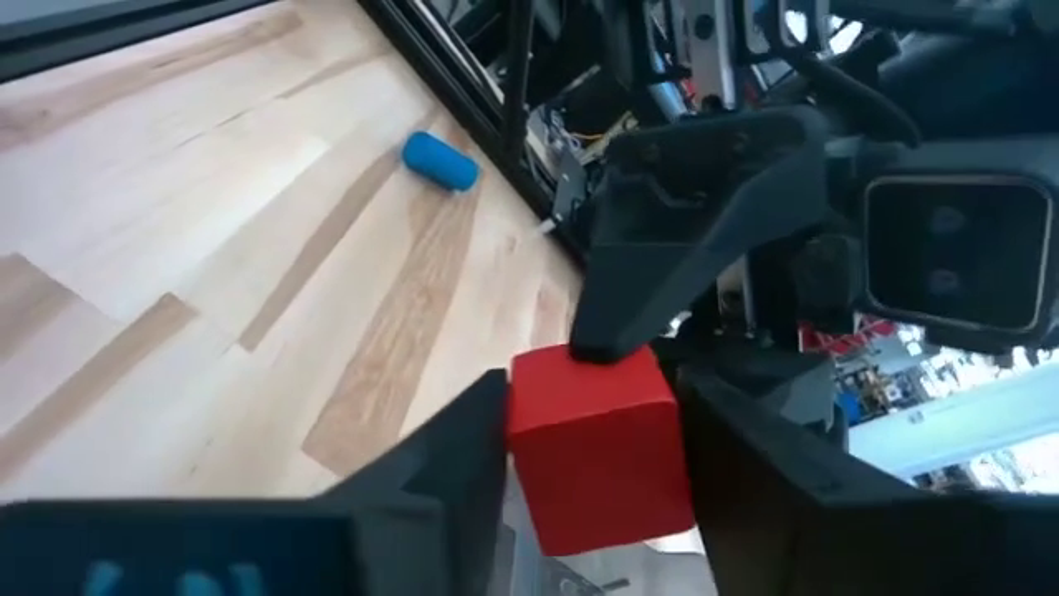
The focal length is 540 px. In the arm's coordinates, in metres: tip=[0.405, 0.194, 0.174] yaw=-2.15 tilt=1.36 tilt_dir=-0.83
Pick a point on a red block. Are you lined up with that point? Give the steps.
Red block: pixel (593, 416)
Going straight down, the gripper lands at: (588, 392)
Offset right in the picture ≈ -0.010 m
Offset up in the picture ≈ -0.016 m
Picture right, in the arm's axes = (cos(yaw), sin(yaw)) = (cos(-2.15), sin(-2.15)) = (-0.547, -0.837)
Picture up, in the arm's axes = (-sin(yaw), cos(yaw)) = (0.837, -0.547)
Move = offset right × picture right + offset up × picture up = -0.010 × (-0.547, -0.837) + (-0.016) × (0.837, -0.547) = (-0.008, 0.017) m
Target = tip + move = (0.405, 0.194) + (-0.008, 0.017) = (0.397, 0.211) m
Distance to move = √((-0.008)² + 0.017²) = 0.019 m
Lined up (within 0.02 m)? 0.019 < 0.02, so yes
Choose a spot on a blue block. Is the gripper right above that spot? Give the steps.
Blue block: pixel (432, 158)
Going straight down, the gripper lands at: (588, 392)
Offset right in the picture ≈ 0.013 m (measured in the arm's xy plane; from this camera angle, the point appears left of the landing spot)
Offset up in the picture ≈ 0.340 m
Picture right, in the arm's axes = (cos(yaw), sin(yaw)) = (cos(-2.15), sin(-2.15)) = (-0.547, -0.837)
Picture up, in the arm's axes = (-sin(yaw), cos(yaw)) = (0.837, -0.547)
Move = offset right × picture right + offset up × picture up = 0.013 × (-0.547, -0.837) + 0.340 × (0.837, -0.547) = (0.277, -0.197) m
Target = tip + move = (0.405, 0.194) + (0.277, -0.197) = (0.682, -0.003) m
Distance to move = √(0.277² + (-0.197)²) = 0.340 m
Lined up (within 0.02 m)? 0.340 ≥ 0.02, so no
